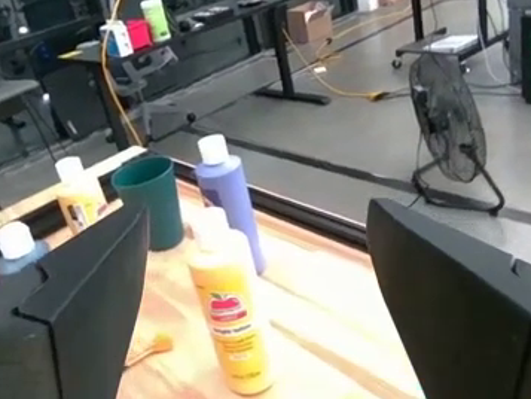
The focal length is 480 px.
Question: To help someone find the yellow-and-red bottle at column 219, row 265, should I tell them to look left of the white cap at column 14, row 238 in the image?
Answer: no

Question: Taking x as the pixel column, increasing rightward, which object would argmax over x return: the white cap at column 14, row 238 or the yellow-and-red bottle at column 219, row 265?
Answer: the yellow-and-red bottle

